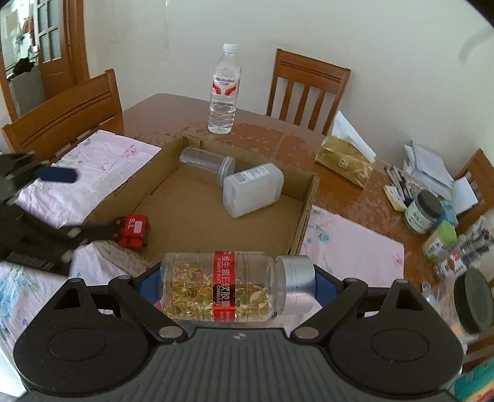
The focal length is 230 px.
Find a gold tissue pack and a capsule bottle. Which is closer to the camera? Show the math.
Gold tissue pack: pixel (346, 161), depth ≈ 45.1 cm
Capsule bottle: pixel (230, 286), depth ≈ 10.9 cm
Comparison: 10.9 < 45.1
Closer: capsule bottle
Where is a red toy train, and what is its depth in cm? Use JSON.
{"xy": [134, 230], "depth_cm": 28.3}
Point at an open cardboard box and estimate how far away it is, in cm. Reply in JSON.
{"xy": [304, 216], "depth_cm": 30.5}
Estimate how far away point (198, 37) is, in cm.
104.1
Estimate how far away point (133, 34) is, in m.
1.108
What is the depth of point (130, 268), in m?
0.259
